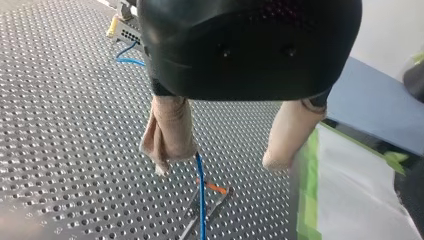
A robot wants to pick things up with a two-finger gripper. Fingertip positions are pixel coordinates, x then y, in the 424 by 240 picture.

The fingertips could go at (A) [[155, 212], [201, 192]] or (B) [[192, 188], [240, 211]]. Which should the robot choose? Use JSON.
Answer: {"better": "B", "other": "misses"}

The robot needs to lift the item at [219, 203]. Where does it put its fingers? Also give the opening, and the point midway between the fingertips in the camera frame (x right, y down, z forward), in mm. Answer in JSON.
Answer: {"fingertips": [[202, 198], [229, 208]], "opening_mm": 33, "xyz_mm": [1, 83, 339]}

